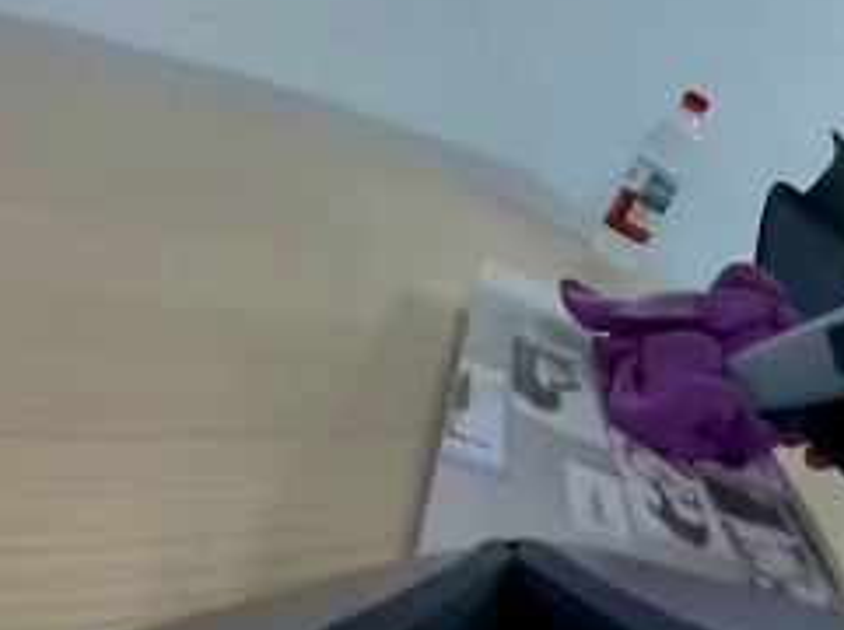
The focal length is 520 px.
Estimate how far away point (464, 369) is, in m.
0.192
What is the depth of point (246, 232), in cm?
29.7
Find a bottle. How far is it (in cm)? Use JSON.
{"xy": [674, 145], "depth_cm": 62.1}
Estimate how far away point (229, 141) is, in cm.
43.3
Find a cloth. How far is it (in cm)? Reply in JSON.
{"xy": [663, 344], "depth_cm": 21.2}
